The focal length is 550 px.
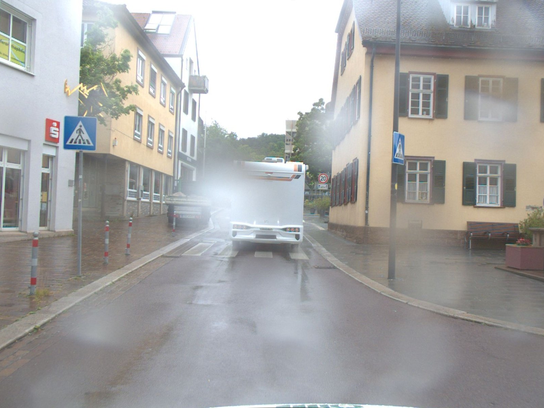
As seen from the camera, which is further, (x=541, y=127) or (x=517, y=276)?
(x=541, y=127)

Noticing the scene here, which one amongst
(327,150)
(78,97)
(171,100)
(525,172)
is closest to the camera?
(78,97)

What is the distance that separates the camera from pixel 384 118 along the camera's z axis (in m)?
20.2

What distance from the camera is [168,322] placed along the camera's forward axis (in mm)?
6911

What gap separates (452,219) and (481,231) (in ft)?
3.62

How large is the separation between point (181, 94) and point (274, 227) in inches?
1221

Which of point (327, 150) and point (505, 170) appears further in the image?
point (327, 150)

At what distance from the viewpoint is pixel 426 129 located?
2034cm

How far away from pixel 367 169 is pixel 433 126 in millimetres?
2943

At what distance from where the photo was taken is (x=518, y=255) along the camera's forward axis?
1263cm

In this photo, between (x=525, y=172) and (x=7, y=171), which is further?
(x=525, y=172)

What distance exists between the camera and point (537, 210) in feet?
65.7

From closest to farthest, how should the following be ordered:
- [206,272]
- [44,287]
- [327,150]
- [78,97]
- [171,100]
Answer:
[44,287]
[206,272]
[78,97]
[327,150]
[171,100]

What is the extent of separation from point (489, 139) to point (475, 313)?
14.5m

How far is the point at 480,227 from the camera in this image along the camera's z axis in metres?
20.0

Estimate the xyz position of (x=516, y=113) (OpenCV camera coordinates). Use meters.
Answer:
(9.15, -3.24, 20.20)

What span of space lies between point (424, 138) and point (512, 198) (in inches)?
153

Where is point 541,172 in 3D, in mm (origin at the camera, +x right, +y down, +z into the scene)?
(10104, -1135, 20223)

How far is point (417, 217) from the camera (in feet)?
66.4

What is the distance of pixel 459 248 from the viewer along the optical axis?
1992 cm

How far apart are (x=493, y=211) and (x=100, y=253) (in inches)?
569

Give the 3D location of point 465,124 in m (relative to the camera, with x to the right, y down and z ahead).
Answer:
(7.27, -2.84, 20.32)

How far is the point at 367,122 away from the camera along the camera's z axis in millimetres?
20360
